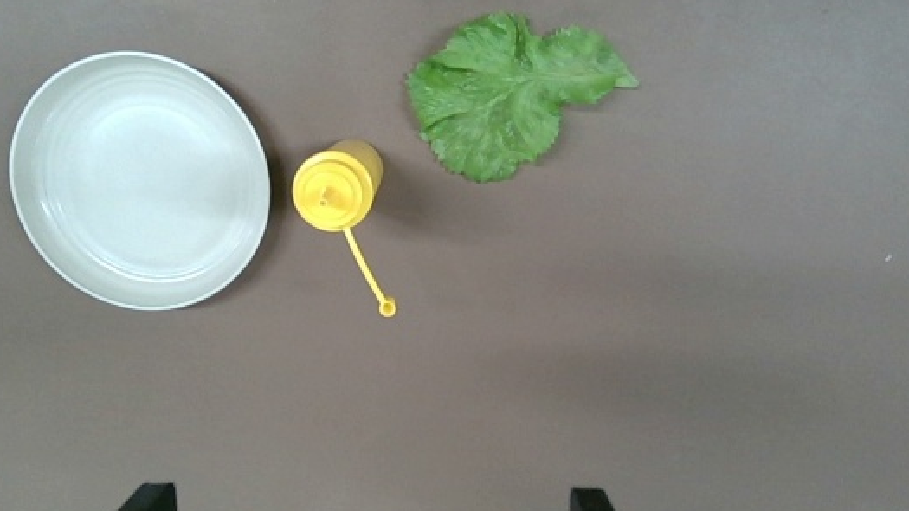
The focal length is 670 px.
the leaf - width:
5.6 inches
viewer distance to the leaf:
20.0 inches
